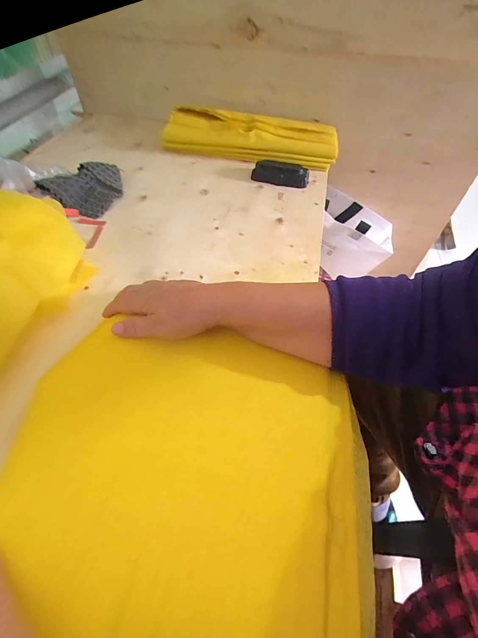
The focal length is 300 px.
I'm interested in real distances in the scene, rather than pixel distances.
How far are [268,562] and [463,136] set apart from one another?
2.934 feet

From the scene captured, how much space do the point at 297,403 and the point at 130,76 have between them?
34.39 inches

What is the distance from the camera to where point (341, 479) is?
0.23 meters

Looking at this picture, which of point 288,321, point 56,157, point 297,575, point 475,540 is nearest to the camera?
point 475,540

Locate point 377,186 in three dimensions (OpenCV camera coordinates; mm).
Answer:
(364, -349, 778)

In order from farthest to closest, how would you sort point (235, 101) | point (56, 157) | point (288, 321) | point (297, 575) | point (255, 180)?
1. point (235, 101)
2. point (56, 157)
3. point (255, 180)
4. point (288, 321)
5. point (297, 575)

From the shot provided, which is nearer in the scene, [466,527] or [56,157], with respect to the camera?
[466,527]

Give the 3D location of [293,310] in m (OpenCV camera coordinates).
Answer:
(0.050, -0.008, 0.273)

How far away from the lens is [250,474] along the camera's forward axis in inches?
9.23

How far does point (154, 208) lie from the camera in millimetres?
529

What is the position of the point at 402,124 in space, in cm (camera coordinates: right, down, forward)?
(37.6, -44.6, 68.1)

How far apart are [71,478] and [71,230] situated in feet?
1.03

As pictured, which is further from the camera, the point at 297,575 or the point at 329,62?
the point at 329,62

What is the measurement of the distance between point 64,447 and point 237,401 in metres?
0.15

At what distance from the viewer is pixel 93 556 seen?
202 mm

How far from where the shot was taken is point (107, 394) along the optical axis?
275 millimetres

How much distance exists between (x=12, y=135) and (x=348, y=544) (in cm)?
99.8

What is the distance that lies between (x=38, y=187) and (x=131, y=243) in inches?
7.79

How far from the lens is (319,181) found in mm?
608

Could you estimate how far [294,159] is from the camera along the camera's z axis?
2.021 feet

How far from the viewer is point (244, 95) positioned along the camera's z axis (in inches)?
28.52

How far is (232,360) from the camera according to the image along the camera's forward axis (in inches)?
11.76

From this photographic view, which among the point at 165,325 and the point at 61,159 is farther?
the point at 61,159
